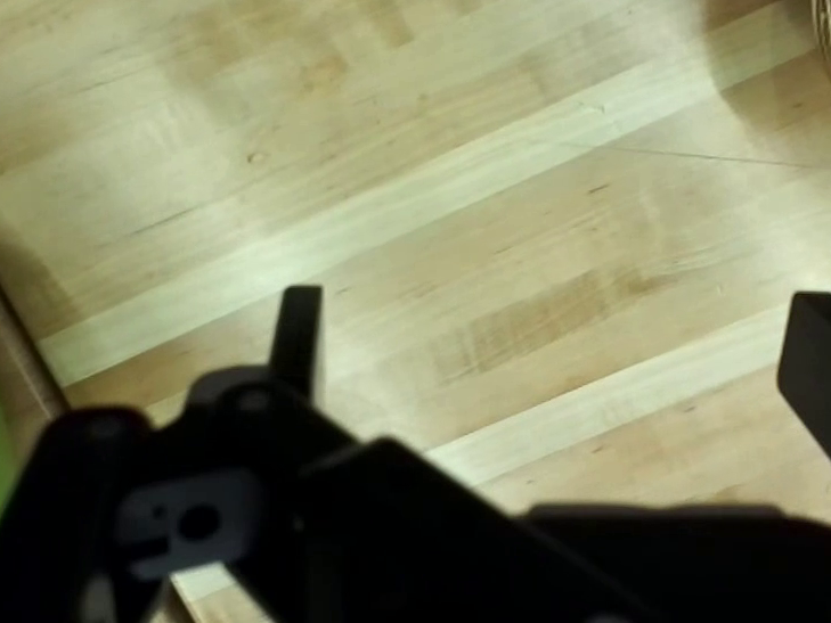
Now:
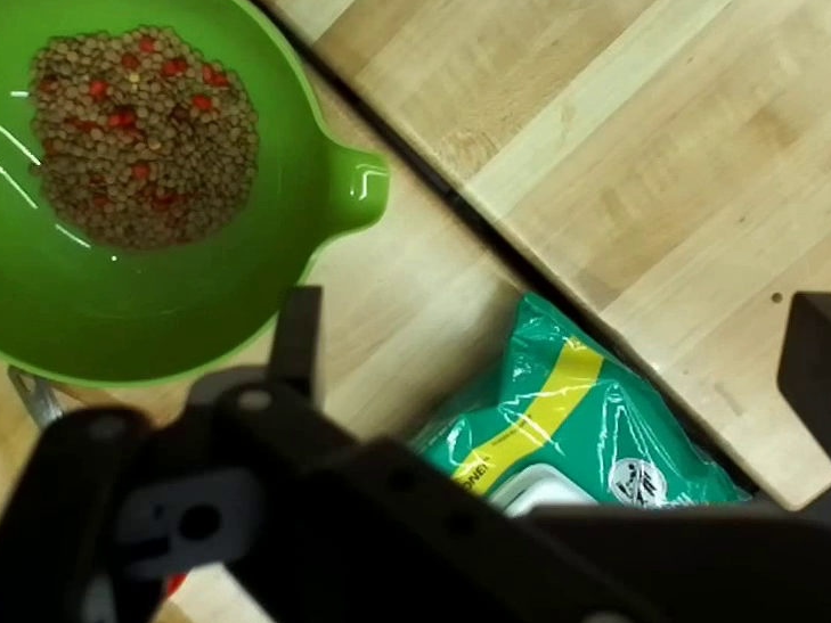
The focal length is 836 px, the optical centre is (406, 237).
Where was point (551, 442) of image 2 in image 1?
out of view
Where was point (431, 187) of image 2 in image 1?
hidden
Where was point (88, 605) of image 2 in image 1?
on the gripper
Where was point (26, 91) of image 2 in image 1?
out of view
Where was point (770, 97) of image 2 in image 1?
hidden
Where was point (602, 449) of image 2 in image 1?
out of view
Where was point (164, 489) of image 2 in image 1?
on the gripper
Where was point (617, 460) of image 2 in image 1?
out of view
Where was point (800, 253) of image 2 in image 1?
out of view
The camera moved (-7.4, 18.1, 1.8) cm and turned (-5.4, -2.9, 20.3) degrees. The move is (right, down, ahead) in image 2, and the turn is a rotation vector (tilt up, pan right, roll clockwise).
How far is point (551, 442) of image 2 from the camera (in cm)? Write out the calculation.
In image 1: out of view, so can't triangulate
Estimated depth: about 42.6 cm
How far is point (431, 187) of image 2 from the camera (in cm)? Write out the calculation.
In image 1: hidden, so can't triangulate
Estimated depth: about 43.9 cm
